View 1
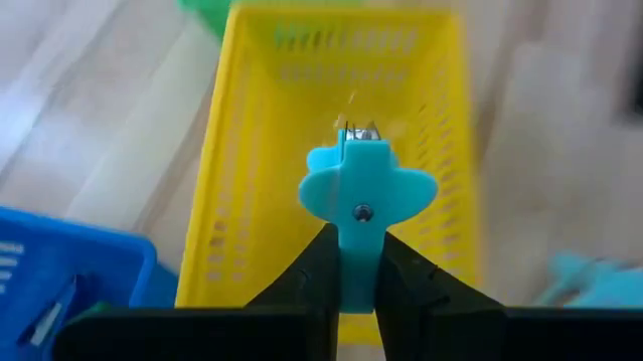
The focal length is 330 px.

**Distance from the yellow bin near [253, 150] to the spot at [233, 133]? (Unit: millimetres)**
About 21 millimetres.

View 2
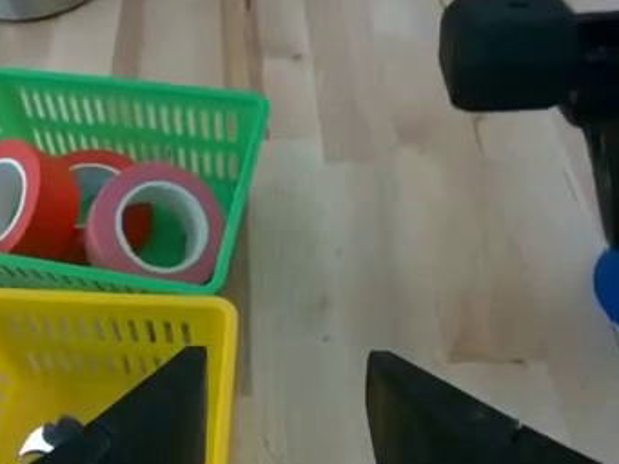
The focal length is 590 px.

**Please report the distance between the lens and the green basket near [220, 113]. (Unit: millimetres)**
About 286 millimetres.

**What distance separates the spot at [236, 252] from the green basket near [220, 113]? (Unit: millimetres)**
About 70 millimetres.

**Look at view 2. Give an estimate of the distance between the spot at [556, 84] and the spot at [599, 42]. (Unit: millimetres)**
About 26 millimetres.

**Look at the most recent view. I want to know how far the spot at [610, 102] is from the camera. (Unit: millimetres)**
About 219 millimetres.

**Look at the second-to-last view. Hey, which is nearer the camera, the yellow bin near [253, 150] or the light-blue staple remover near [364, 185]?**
The light-blue staple remover.

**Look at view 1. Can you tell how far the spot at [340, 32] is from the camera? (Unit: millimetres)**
About 160 millimetres.

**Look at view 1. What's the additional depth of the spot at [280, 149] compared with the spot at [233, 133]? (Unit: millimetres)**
About 43 millimetres.

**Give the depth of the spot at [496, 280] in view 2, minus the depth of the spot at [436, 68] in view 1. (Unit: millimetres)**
137 millimetres.

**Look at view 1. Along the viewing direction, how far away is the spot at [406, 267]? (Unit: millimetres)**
About 74 millimetres.

